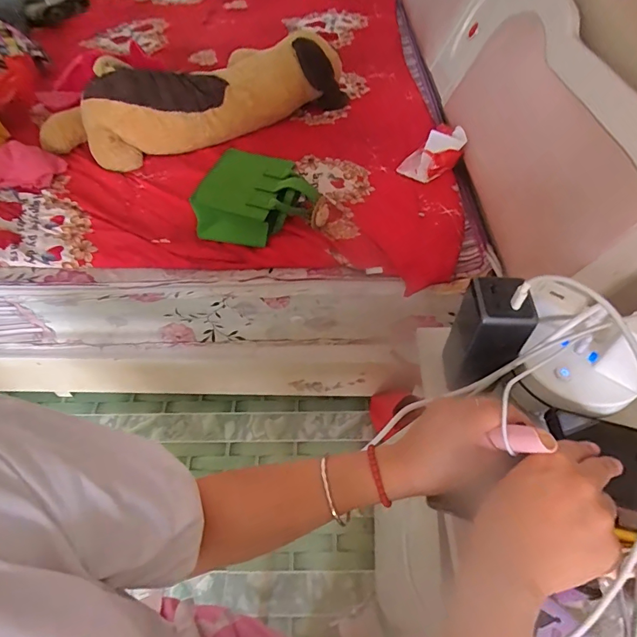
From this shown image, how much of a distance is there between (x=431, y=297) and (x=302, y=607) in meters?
0.75

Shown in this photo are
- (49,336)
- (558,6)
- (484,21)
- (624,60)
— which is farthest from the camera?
(484,21)

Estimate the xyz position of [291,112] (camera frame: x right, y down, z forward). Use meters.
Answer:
(-0.084, -0.651, 1.312)

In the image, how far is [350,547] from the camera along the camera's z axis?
1.01m

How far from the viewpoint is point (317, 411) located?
122.8 centimetres

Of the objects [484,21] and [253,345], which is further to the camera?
[484,21]

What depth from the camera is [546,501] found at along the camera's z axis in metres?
0.28

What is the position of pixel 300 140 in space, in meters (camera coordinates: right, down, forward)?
(-0.055, -0.540, 1.262)

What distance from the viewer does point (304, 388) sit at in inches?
45.88

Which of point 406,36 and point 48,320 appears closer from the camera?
point 48,320

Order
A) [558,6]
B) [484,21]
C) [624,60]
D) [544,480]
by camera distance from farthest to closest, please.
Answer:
[484,21] > [558,6] > [624,60] > [544,480]

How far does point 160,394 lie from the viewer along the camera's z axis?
4.026 feet

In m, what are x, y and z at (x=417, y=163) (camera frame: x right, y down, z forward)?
(0.255, -0.398, 1.070)

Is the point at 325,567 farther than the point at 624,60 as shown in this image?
Yes

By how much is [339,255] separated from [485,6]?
0.95 m

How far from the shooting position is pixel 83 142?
1206 mm

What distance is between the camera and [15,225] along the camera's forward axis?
104.0cm

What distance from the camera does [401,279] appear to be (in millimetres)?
895

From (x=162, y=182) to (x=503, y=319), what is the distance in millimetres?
1067

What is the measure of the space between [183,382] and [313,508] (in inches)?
35.04

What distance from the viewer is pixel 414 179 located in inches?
42.57

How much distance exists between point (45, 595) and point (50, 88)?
162.1 centimetres

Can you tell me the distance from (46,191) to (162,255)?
1.452ft
